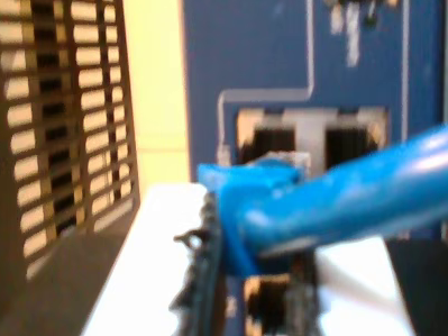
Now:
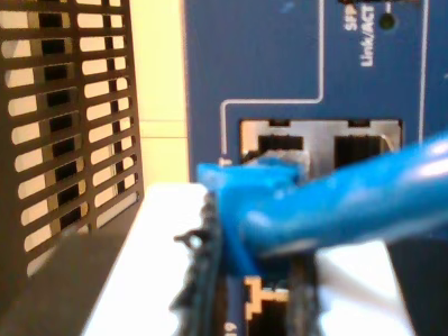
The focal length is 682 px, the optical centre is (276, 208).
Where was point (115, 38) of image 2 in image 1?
[110, 51]
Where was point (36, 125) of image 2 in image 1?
[32, 134]
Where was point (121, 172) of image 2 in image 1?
[117, 180]
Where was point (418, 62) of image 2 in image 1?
[399, 58]
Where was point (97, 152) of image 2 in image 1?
[93, 160]
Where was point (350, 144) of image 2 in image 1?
[340, 137]
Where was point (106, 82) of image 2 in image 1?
[101, 92]
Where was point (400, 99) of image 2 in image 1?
[383, 93]
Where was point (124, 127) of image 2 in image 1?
[119, 137]
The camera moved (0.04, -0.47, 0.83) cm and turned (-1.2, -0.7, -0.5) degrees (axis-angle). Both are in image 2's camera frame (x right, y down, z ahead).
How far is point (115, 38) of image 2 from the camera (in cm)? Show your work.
In image 1: (110, 51)
Lens distortion: small
Without the rotation = (110, 51) rotated by (1.2, 0.7, 0.5) degrees = (119, 35)
Parallax in x = 119 - 115 = 4 px, too small to triangulate
Estimated depth ≈ 48.0 cm
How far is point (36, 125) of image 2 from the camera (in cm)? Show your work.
In image 1: (32, 134)
Lens distortion: small
Without the rotation = (32, 134) rotated by (1.2, 0.7, 0.5) degrees = (41, 118)
Parallax in y = 118 - 125 = -7 px, too small to triangulate
Estimated depth ≈ 36.9 cm
